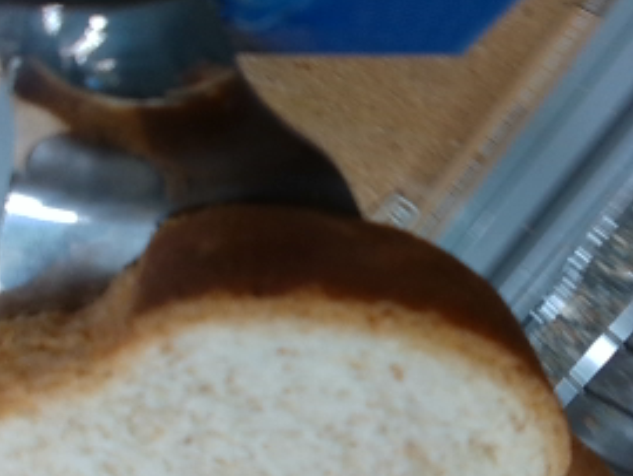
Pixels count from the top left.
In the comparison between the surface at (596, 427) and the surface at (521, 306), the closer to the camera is the surface at (521, 306).
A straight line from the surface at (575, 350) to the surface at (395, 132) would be 11.8 centimetres long.
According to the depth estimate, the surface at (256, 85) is 30.2 centimetres from the camera.
